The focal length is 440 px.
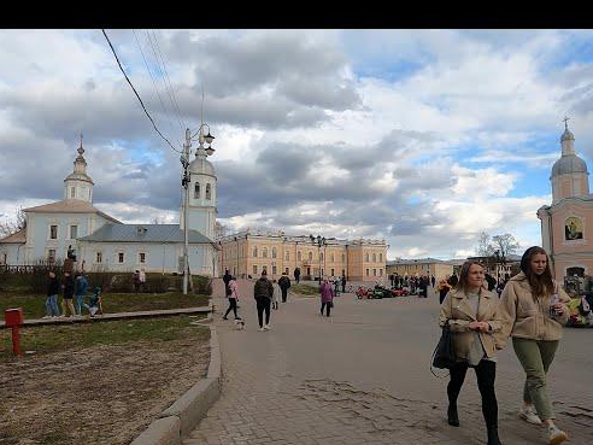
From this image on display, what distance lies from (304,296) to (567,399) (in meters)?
30.0

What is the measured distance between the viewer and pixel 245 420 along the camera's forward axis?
4730mm

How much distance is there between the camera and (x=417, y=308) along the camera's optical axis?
970 inches

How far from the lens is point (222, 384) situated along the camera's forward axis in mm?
6445

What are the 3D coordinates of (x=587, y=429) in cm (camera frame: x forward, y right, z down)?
(431, 296, 211)

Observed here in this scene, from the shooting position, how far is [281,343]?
430 inches

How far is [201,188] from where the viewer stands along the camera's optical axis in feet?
207

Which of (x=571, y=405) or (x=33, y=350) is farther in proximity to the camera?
(x=33, y=350)

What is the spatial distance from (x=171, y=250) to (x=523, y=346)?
5708cm

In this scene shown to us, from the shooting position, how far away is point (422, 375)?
714 centimetres

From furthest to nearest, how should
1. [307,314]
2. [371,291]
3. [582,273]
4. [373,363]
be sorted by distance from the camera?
[582,273], [371,291], [307,314], [373,363]

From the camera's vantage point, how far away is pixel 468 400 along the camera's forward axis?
5442 millimetres

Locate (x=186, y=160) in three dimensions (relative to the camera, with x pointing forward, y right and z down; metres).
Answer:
(25.71, -6.34, -3.51)

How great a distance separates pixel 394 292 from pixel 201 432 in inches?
1317

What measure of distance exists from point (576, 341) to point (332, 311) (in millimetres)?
12152

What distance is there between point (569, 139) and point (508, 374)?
5736 cm

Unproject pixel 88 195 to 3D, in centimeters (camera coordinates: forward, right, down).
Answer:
(6768, -3149, -394)

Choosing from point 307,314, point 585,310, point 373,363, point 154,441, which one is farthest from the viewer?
point 307,314

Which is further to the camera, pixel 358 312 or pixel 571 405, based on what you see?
pixel 358 312

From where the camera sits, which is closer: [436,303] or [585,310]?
[585,310]

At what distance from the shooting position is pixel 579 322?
13.6 metres

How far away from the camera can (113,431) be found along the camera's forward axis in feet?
13.8

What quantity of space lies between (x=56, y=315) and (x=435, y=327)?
1384 centimetres
